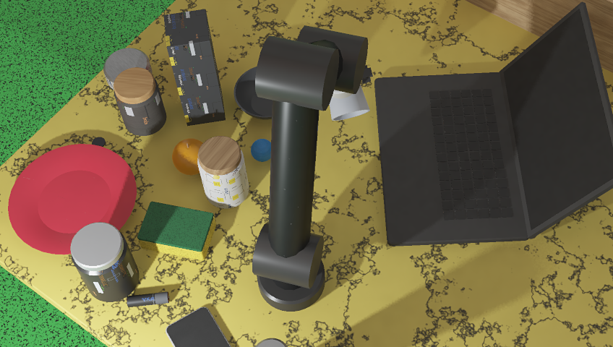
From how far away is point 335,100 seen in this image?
154.8cm

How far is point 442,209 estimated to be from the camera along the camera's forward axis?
1.55m

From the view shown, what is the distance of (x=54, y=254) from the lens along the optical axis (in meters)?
1.53

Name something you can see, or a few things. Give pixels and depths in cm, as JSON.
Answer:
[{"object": "laptop", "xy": [496, 144], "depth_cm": 161.6}, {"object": "sponge", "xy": [177, 230], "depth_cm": 152.4}]

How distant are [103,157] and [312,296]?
45.9 cm

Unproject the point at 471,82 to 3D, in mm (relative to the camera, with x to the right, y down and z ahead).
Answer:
(297, -164, 1690)

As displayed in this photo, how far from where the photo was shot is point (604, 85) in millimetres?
1458

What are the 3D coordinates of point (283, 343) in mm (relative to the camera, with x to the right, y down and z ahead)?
(-33, 237, 1312)

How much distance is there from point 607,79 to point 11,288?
1434 millimetres

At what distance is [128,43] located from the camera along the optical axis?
8.653ft

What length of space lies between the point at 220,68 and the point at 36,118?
3.113 feet

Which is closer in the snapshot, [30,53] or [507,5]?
[507,5]

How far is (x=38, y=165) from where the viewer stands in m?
1.63

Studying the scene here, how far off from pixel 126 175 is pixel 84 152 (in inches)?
3.67

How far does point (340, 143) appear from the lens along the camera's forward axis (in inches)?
64.80

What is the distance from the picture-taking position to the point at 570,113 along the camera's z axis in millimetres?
1503

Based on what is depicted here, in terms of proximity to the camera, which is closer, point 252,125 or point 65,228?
point 65,228
